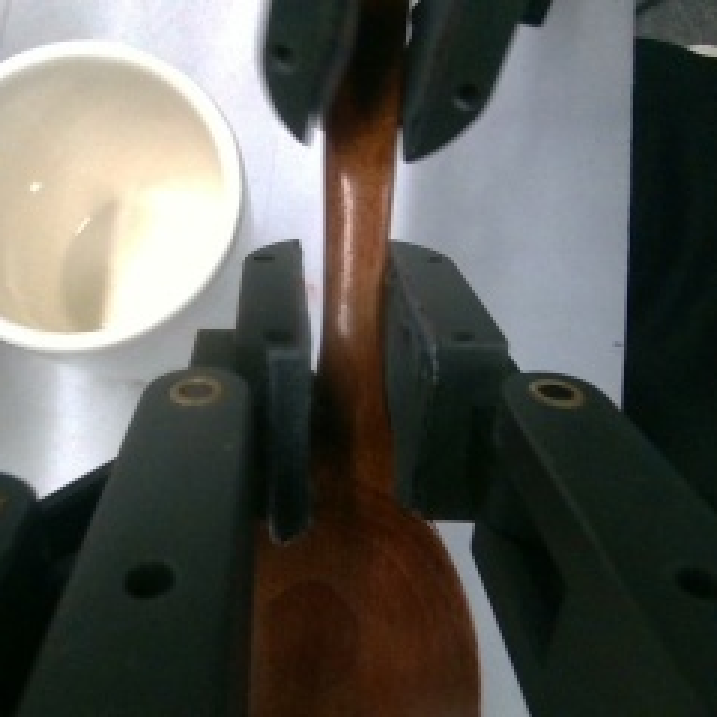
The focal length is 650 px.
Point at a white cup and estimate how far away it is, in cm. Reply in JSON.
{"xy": [79, 189], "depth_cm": 17.2}
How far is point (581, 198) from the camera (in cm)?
19.6
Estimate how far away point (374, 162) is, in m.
0.096
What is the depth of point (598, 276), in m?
0.192
